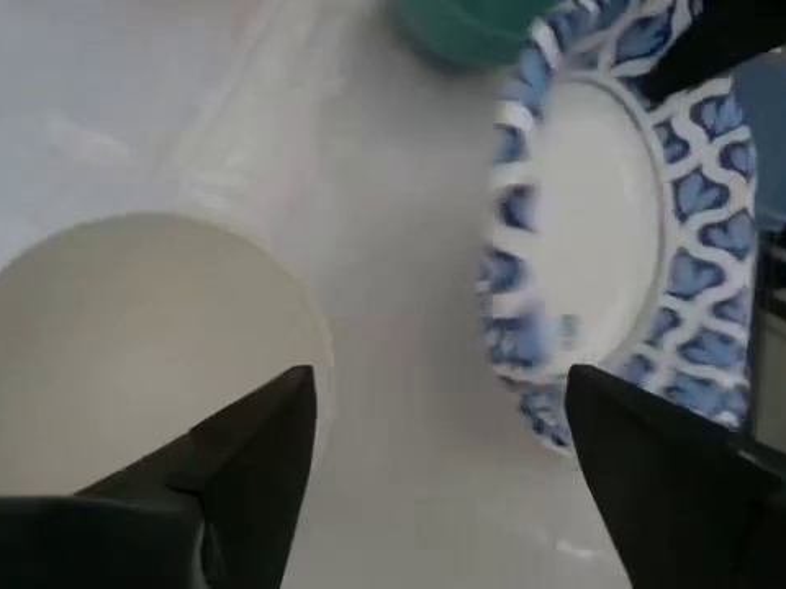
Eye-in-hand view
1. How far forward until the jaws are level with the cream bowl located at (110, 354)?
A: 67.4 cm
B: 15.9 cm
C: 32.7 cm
B
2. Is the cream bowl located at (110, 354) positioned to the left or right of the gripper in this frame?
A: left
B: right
A
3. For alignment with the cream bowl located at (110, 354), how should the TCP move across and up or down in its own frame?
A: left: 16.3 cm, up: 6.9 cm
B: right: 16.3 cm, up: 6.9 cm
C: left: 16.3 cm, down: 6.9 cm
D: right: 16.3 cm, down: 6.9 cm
C
